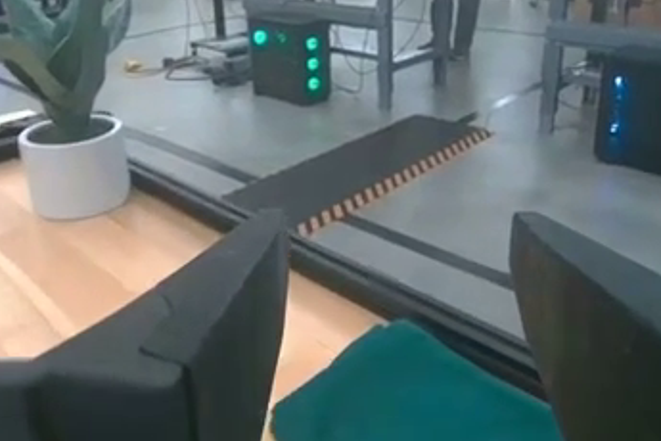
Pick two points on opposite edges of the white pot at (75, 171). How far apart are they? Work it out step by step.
Actual size ≈ 9.1 cm
Edges: (25, 175), (125, 160)
Size in pixels = √((125 − 25)² + (175 − 160)²) = 101 px
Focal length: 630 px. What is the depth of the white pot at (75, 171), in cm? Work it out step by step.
Distance = focal length × actual size ÷ size in pixels = 630 × 9.1 ÷ 101 = 56.8 cm
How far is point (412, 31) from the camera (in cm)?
421.5
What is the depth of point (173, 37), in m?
5.596
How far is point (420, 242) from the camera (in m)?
2.262
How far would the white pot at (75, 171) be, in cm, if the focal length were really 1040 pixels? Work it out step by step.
Distance = focal length × actual size ÷ size in pixels = 1040 × 9.1 ÷ 101 = 93.7 cm
